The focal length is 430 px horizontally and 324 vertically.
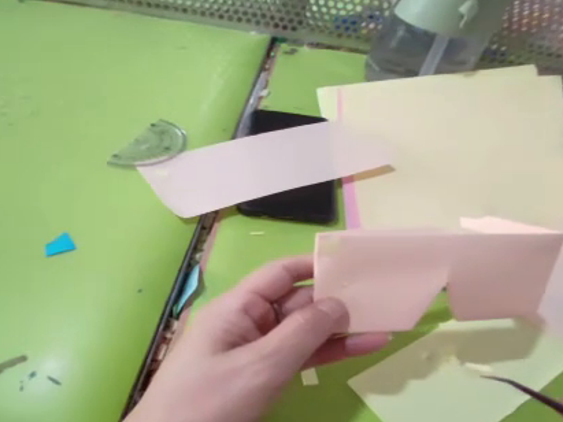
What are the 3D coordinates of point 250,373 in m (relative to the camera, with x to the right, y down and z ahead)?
(-0.012, 0.081, 0.154)

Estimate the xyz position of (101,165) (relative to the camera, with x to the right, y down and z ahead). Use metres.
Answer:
(-0.147, -0.047, 0.351)

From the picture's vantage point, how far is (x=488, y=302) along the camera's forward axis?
0.224m

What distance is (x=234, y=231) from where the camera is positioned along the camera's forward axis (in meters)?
0.320

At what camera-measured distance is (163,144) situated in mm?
378

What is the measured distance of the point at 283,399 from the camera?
230 millimetres

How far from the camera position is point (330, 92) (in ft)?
1.556

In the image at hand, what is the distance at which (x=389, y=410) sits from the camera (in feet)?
0.775

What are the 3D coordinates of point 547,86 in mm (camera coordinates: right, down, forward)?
(251, -153, 462)

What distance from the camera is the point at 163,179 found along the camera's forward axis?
0.343 meters

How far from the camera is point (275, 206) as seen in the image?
0.341 meters

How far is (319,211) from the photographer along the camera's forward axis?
343mm
